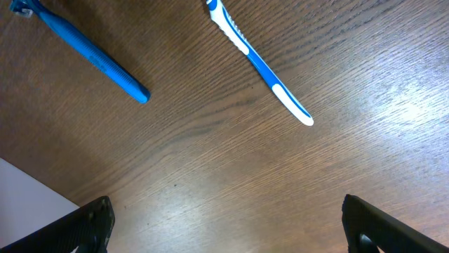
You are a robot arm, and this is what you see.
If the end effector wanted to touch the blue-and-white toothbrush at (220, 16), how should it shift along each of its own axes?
0.002 m to the left, 0.075 m up, 0.098 m forward

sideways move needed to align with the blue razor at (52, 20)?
0.121 m to the left

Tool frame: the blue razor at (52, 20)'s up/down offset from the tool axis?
0.073 m up

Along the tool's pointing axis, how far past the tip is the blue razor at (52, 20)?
0.103 m

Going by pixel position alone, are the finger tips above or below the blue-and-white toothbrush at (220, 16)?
below

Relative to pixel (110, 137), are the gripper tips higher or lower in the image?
lower

